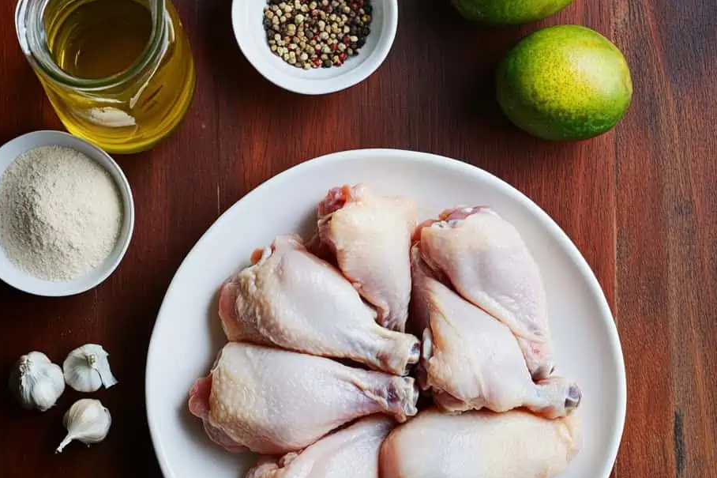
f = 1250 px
**If I'm looking through this camera, how far away is the raw chicken drumstick located at (x=289, y=399)? No need to be exact. Reply in plain English.**
I'd say 64 cm.

**Give me a length estimate for the raw chicken drumstick located at (x=289, y=399). No need to be exact. Reply in plain English.**
Maybe 12 cm.

**For my lab report, what is the width of the raw chicken drumstick located at (x=289, y=399)? No need to be exact. Reply in plain English.**
About 5 cm across.

**Guess how far the white bowl of powder located at (x=51, y=213) is from the lens. No need to be exact. Reply in plain English.**
66 cm from the camera.

**I'm wondering how far the glass pitcher located at (x=109, y=48) is from the raw chicken drumstick located at (x=289, y=399). No need to be exact. Reply in plain English.**
They're about 21 cm apart.

